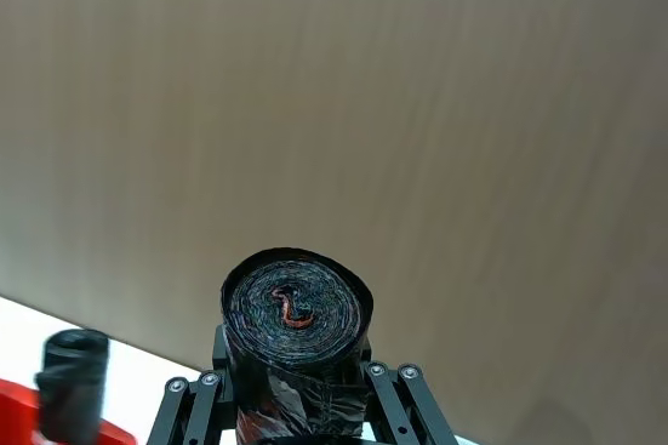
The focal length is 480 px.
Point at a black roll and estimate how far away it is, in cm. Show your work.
Pixel: (296, 308)
Edge pixels: (227, 348), (365, 338)
Size in the image = √((365 - 227)² + (348 - 338)²) = 138 px
Physical size ≈ 3.8 cm
Depth = focal length · physical size / size in the image = 480 · 3.8 / 138 = 13.2 cm
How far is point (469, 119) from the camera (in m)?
0.373
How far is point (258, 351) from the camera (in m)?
0.124
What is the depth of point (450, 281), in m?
0.424
